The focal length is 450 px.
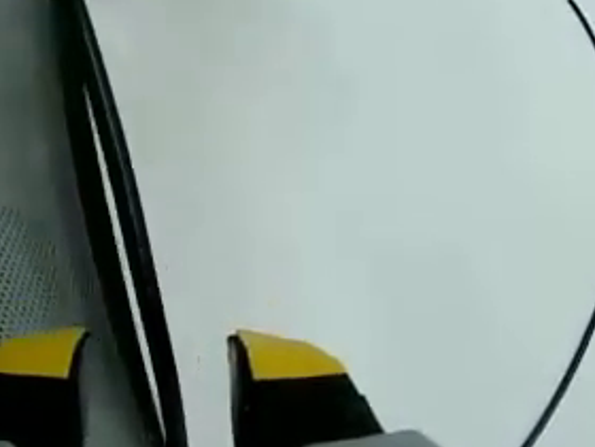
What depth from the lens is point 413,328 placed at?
0.797ft

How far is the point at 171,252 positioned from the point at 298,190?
0.07 metres

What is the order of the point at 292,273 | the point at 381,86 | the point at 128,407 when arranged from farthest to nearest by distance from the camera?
the point at 381,86, the point at 292,273, the point at 128,407

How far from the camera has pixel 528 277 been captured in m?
0.28

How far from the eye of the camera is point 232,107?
0.24 metres

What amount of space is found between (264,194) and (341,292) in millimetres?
66

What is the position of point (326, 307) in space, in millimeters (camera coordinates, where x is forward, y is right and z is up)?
(232, 16, -43)

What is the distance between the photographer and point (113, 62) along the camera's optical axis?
22.8 cm

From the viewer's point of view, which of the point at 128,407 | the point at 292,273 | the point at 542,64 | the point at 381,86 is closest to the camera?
the point at 128,407

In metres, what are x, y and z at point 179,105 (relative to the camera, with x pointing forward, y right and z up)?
(0.233, -0.064, 0.065)

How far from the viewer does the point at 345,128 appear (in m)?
0.26

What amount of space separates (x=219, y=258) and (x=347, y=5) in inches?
7.61

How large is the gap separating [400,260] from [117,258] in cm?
15.2

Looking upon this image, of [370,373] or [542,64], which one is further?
[542,64]

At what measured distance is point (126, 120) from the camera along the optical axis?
0.732ft

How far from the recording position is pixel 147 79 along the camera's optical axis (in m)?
0.23

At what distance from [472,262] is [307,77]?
15.3 cm

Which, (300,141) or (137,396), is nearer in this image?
(137,396)

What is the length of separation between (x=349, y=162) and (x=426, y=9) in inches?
5.99

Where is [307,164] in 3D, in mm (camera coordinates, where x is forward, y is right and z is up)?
(247, 5, 32)

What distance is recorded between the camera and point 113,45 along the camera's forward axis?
23.1 cm

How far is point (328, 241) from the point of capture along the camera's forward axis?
0.24 metres

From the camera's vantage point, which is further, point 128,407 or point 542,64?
point 542,64
